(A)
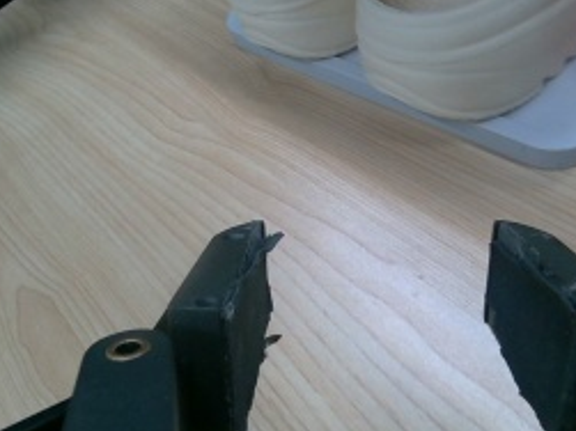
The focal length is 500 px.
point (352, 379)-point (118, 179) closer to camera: Point (352, 379)
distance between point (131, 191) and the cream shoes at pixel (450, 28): 18.7 cm
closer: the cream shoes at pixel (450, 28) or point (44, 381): The cream shoes at pixel (450, 28)
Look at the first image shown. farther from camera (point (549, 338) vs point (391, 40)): Point (391, 40)
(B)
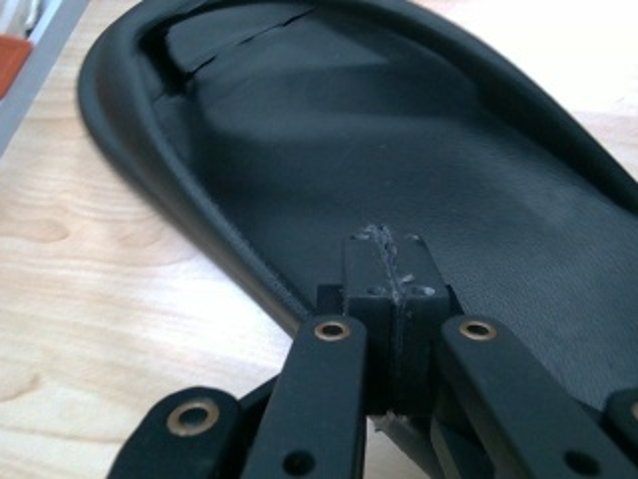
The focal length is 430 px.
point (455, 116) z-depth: 16.3 cm
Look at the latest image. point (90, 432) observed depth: 15.6 cm
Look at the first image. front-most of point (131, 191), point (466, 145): Point (466, 145)
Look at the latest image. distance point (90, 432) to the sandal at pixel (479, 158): 16.8 cm
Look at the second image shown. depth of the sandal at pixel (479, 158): 15.1 cm
